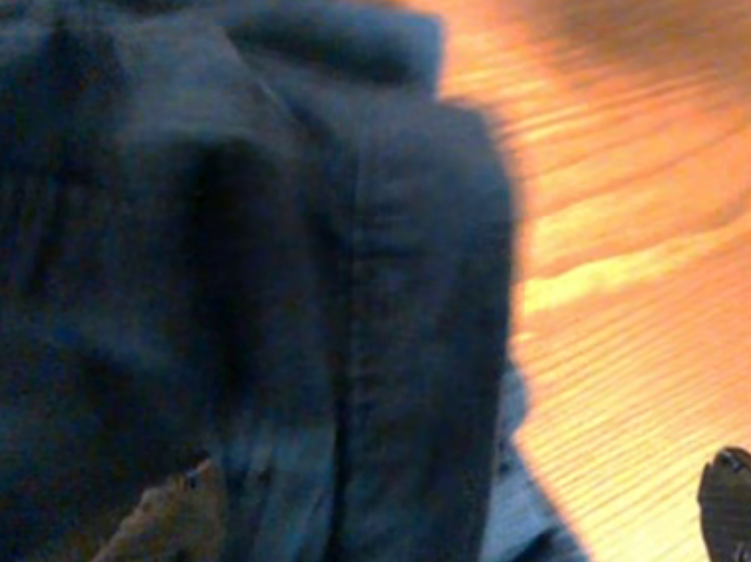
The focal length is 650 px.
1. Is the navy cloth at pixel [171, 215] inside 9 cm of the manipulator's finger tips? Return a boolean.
False
